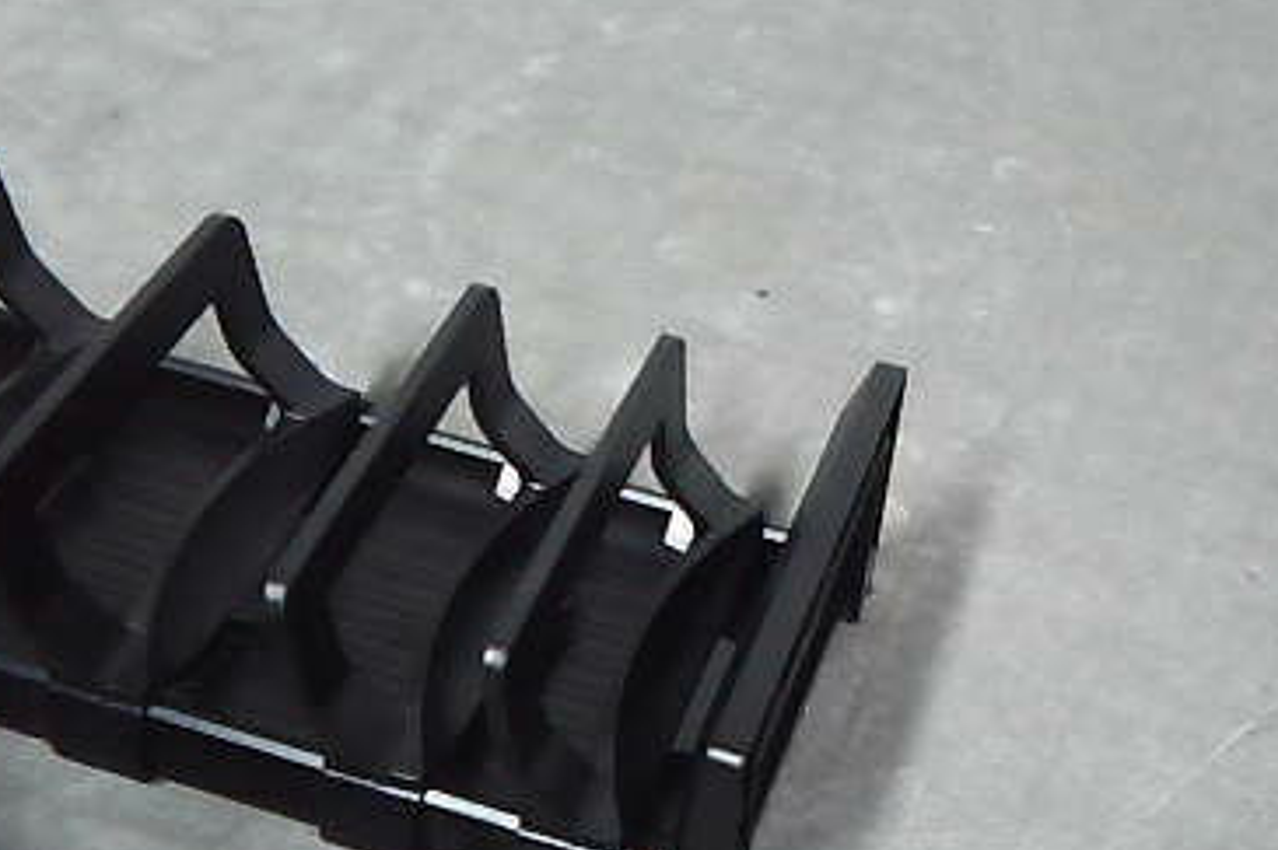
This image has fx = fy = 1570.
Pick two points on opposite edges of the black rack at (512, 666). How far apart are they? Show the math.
Real size ≈ 12.5 cm
Edge pixels: (135, 775), (257, 275)
Size in pixels = √((257 - 135)² + (775 - 275)²) = 515 px
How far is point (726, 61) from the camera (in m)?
0.56
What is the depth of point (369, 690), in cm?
35.0
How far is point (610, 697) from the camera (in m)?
0.35
